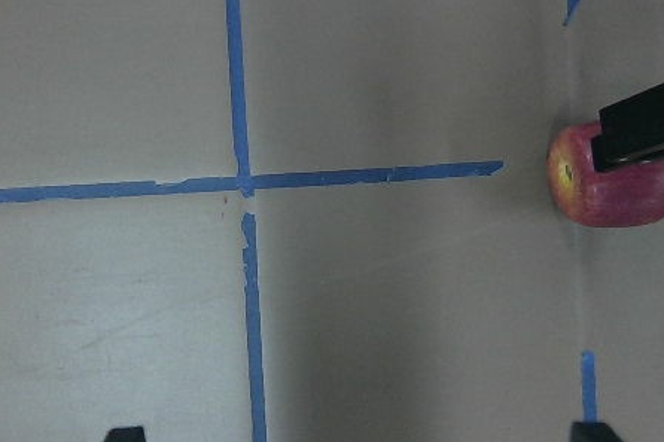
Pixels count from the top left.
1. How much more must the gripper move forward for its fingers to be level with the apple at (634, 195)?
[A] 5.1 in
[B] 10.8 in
[B] 10.8 in
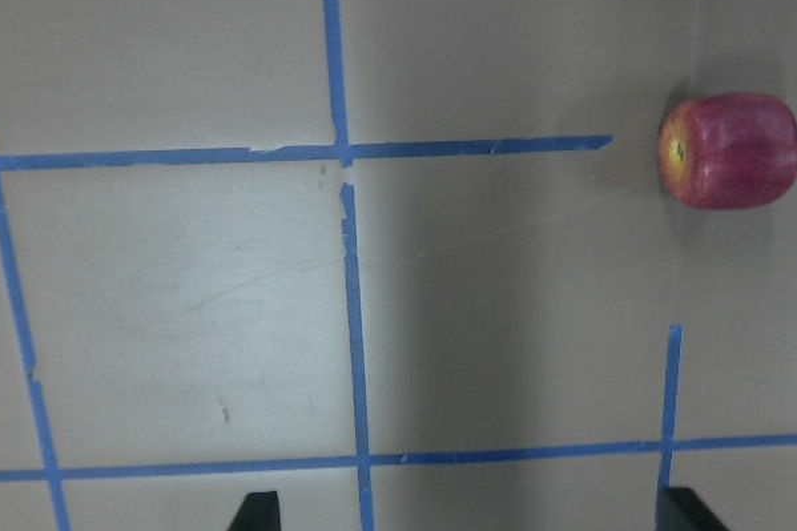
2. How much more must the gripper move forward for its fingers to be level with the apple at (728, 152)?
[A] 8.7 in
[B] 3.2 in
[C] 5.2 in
[A] 8.7 in
